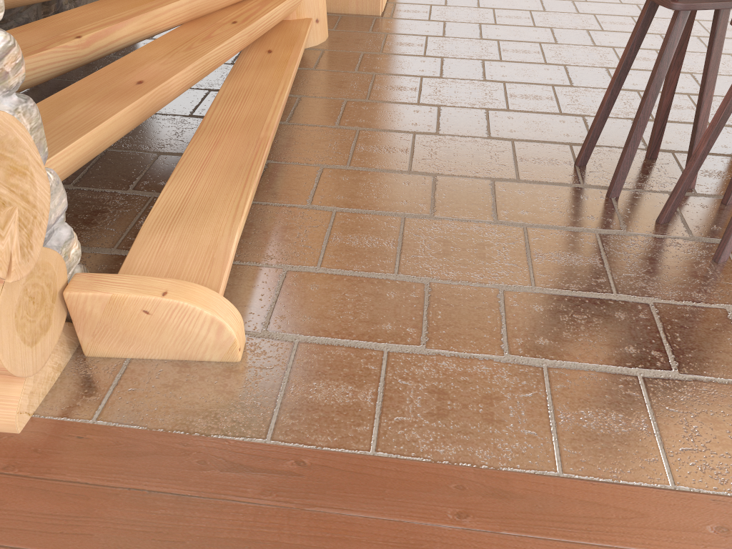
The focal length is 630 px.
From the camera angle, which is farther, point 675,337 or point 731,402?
point 675,337

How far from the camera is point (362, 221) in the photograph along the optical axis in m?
2.70

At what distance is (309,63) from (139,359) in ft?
8.92

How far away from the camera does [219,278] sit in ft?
6.78

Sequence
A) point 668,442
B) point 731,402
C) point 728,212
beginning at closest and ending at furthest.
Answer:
1. point 668,442
2. point 731,402
3. point 728,212

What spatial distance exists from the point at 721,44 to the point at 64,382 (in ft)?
9.13

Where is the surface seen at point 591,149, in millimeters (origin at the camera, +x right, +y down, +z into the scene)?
(1097, -607, 3085)

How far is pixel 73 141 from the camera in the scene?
2.20 m

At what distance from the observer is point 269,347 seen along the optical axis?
6.89 ft

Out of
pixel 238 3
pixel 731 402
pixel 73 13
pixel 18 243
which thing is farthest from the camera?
pixel 238 3

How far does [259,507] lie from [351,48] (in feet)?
11.6

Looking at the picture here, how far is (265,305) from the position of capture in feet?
7.43

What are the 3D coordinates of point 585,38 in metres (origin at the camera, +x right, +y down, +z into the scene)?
(1.64, -1.76, 4.72)

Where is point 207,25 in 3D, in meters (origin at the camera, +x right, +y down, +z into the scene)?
(-0.86, -1.35, 3.43)

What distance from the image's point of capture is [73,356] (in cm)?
205

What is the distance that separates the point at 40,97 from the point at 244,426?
2769 mm

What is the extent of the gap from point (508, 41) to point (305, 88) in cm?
171

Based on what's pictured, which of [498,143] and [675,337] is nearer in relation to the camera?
[675,337]

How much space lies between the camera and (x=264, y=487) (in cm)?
169

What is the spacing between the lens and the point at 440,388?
1.97 meters

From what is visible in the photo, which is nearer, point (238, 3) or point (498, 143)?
point (498, 143)

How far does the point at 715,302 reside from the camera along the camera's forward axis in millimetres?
2338

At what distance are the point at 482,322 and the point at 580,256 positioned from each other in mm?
610
